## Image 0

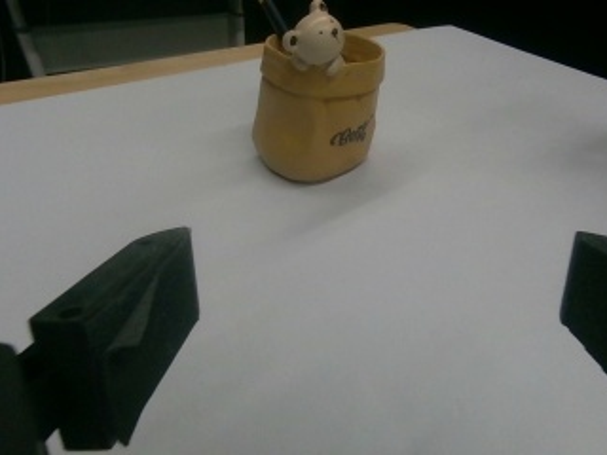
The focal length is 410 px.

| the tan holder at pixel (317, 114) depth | 24.3 cm |
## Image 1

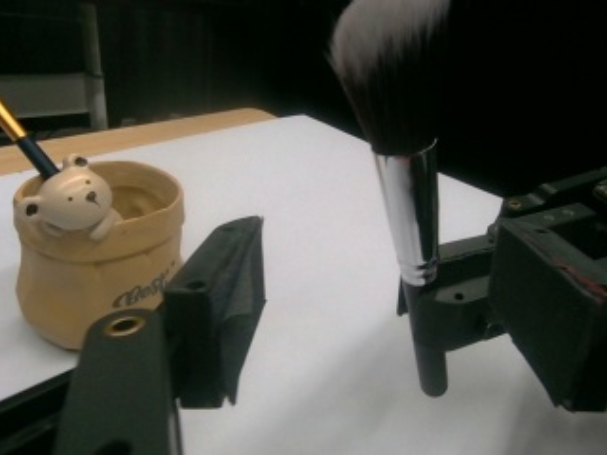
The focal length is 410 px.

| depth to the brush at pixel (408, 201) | 10.3 cm |
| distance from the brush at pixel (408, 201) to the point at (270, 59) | 131.0 cm |
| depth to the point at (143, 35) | 178.0 cm |
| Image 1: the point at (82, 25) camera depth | 153.7 cm |
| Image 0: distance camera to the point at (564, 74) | 48.3 cm |
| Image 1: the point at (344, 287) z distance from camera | 31.1 cm |
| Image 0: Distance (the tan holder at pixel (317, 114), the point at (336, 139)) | 2.2 cm |
